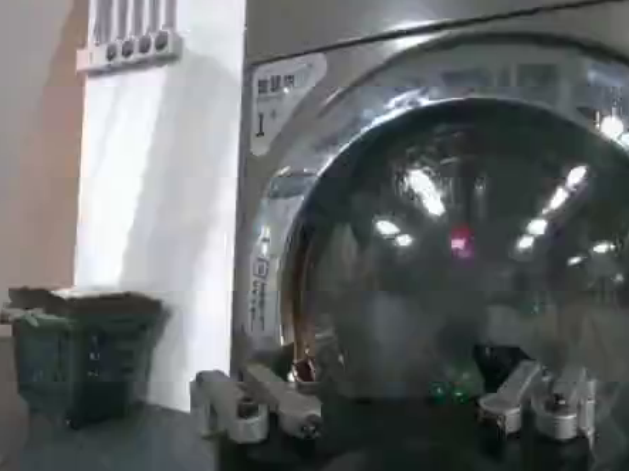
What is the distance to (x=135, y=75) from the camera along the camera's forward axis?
1.893 meters

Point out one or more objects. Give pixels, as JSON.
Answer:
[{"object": "dryer door", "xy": [503, 257]}]

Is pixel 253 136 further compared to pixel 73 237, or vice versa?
pixel 73 237

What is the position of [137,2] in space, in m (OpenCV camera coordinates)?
(-0.674, -0.895, 1.892)

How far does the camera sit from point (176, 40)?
1801 millimetres

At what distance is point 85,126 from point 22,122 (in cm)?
47.5

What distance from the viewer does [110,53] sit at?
1.938 m

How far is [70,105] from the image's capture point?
2034 millimetres

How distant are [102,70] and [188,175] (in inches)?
23.92

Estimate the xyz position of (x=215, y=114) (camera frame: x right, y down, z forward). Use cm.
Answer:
(-34.8, -43.2, 173.0)

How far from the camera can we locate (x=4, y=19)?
138.8cm

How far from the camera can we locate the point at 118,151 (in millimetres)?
1916

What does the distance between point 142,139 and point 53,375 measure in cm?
87.7

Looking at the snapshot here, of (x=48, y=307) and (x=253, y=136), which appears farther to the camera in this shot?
(x=48, y=307)

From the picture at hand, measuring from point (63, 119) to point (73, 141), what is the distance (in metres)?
0.106

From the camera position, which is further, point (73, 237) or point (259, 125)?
point (73, 237)

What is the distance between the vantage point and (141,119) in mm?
1873

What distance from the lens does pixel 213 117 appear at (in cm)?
173.2
